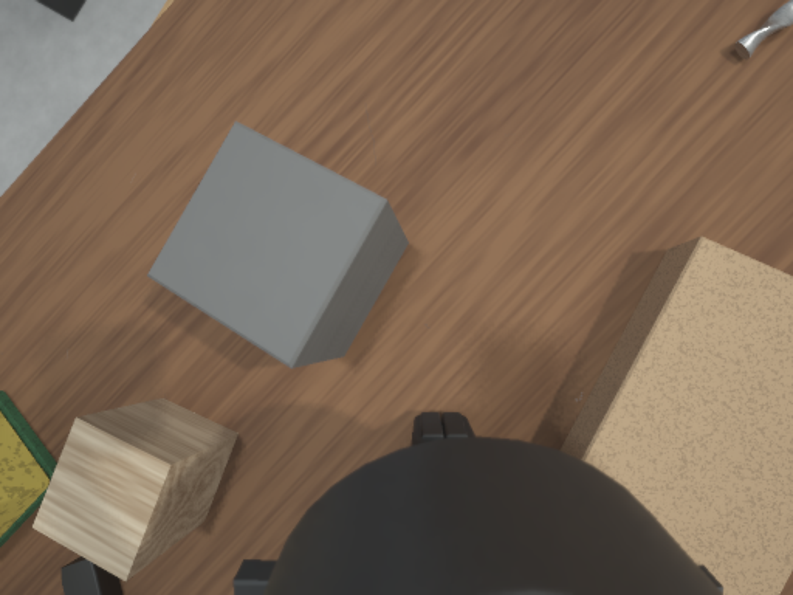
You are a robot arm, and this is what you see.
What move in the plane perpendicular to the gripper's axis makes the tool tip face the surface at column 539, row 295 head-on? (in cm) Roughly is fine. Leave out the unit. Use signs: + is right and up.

4, 5

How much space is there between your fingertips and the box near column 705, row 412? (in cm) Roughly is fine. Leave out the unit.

9

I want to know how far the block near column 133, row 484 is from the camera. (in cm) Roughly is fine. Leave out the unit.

13

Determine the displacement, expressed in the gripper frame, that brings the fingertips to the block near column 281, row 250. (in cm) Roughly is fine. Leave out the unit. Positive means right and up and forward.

-5, 7, -3

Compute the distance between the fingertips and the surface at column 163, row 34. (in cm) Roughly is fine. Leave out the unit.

24

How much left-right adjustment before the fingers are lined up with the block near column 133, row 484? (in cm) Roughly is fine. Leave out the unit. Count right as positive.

-11

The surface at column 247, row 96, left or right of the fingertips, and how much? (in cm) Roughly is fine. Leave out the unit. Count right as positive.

-9

